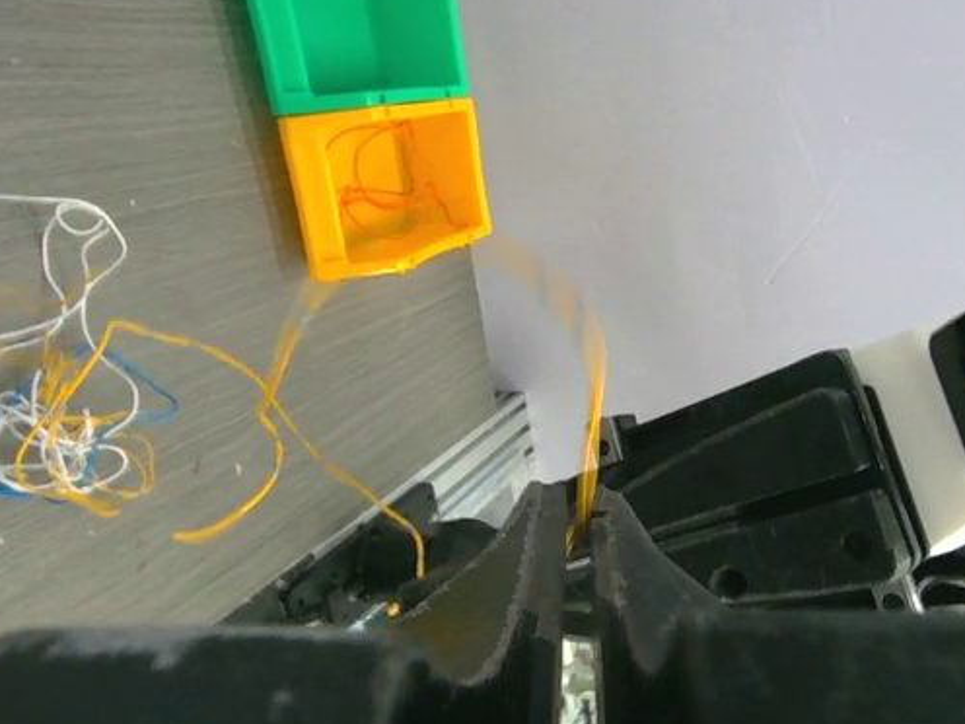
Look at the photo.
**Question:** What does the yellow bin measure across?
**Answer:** 123 mm

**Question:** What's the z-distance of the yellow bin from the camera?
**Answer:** 684 mm

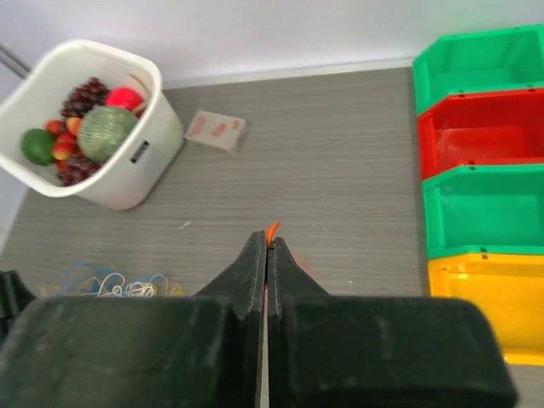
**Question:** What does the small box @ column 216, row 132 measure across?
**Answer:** 75 mm

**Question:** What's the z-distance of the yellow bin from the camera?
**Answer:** 448 mm

